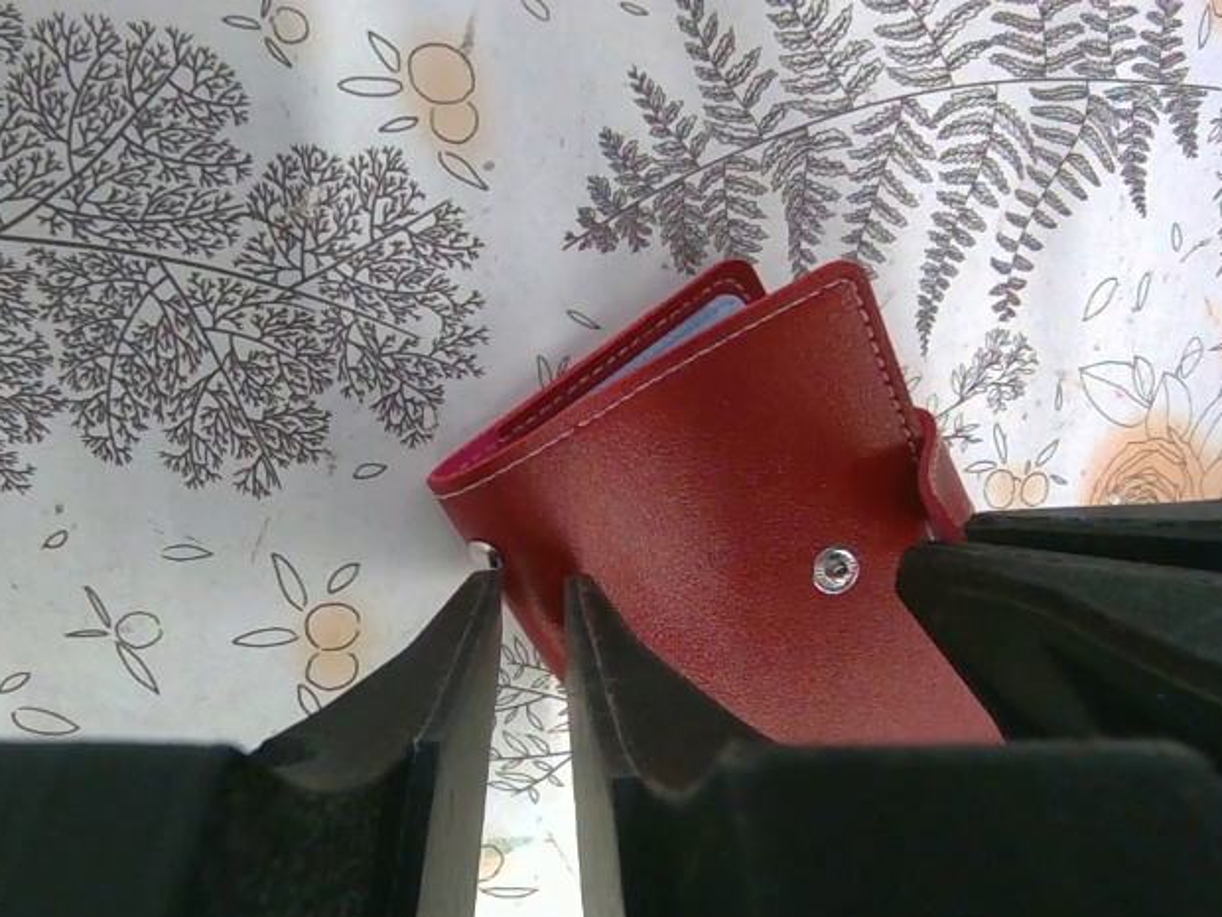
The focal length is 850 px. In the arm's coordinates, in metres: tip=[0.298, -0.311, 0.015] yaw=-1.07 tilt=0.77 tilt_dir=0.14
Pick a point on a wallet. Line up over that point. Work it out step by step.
Wallet: pixel (718, 472)
Where the gripper would land: (533, 589)
Gap right in the picture ~ 0.032 m
Gap up in the picture ~ 0.020 m
Picture right, in the arm's axes = (cos(yaw), sin(yaw)) = (cos(-1.07), sin(-1.07)) = (0.480, -0.877)
Picture up, in the arm's axes = (-sin(yaw), cos(yaw)) = (0.877, 0.480)
Move = gap right * picture right + gap up * picture up = 0.032 * (0.480, -0.877) + 0.020 * (0.877, 0.480) = (0.033, -0.018) m
Target = tip + move = (0.298, -0.311) + (0.033, -0.018) = (0.331, -0.329) m
Length of the move = sqrt(0.033**2 + (-0.018)**2) = 0.038 m
Lined up to begin with (within 0.02 m)? 0.038 >= 0.02, so no
